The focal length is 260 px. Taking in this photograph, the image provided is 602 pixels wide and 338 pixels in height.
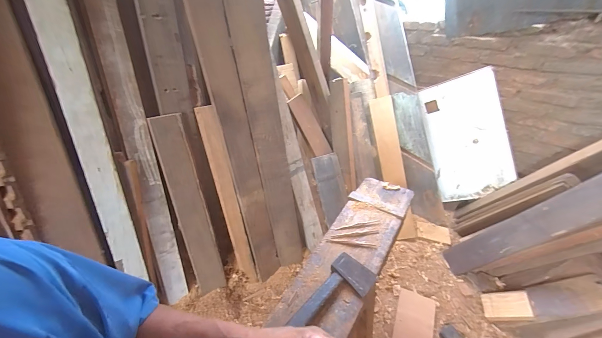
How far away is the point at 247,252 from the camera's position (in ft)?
3.714

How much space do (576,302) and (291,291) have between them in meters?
1.105

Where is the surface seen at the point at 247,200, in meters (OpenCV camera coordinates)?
(-0.218, 0.128, 1.063)

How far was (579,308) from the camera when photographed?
37.62 inches

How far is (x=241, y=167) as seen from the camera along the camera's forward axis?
102.4 centimetres

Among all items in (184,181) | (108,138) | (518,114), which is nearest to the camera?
(108,138)

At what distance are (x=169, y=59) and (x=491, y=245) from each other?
143.2 cm

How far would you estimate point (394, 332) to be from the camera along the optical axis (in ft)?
3.652

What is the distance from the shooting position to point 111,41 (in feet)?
2.288

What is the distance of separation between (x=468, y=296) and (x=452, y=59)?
1.155m

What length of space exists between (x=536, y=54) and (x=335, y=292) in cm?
134.5

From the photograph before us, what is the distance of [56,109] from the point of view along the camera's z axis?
2.078ft

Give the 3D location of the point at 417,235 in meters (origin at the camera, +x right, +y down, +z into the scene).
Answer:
(0.624, 0.356, 1.401)

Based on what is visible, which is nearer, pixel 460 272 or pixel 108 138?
pixel 108 138

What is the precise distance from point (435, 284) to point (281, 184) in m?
0.882

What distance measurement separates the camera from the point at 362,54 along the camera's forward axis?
1.458 m

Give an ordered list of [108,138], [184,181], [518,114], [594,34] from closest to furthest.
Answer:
[108,138] < [184,181] < [594,34] < [518,114]

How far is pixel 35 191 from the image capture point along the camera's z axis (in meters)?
0.653

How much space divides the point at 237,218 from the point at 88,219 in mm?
476

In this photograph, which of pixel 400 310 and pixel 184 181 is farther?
pixel 400 310

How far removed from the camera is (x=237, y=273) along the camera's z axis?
3.726 feet

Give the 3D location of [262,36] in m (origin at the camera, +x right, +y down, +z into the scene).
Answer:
(-0.135, -0.468, 0.923)

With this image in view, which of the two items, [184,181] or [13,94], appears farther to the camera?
[184,181]
